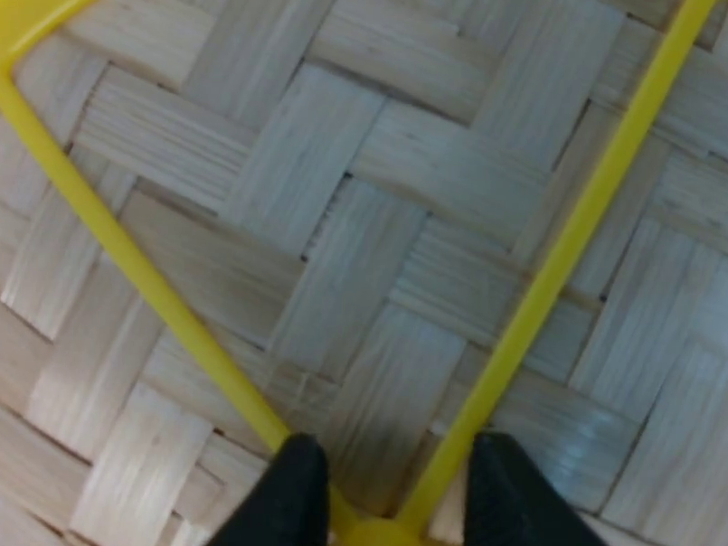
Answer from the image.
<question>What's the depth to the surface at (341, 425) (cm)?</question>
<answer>Roughly 12.8 cm.</answer>
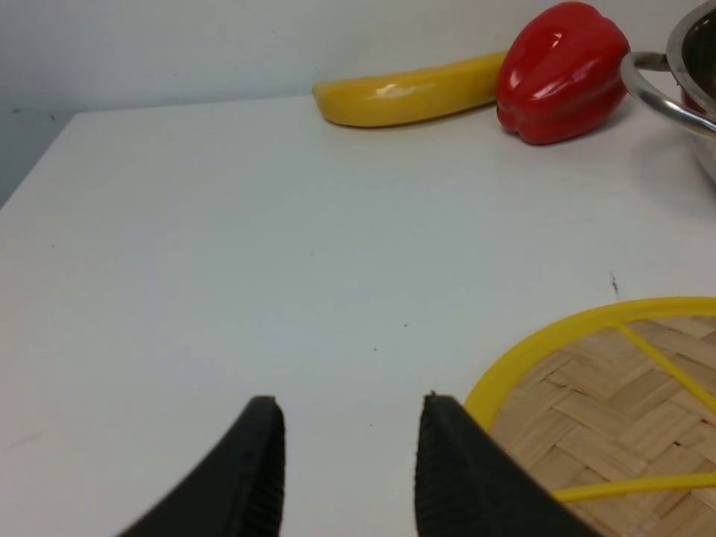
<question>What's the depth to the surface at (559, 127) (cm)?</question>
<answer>Roughly 44.0 cm.</answer>
